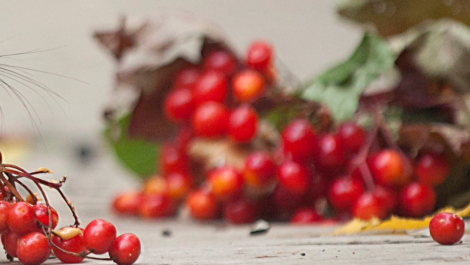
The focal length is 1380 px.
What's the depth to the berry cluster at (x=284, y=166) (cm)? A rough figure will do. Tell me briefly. About 49 cm.
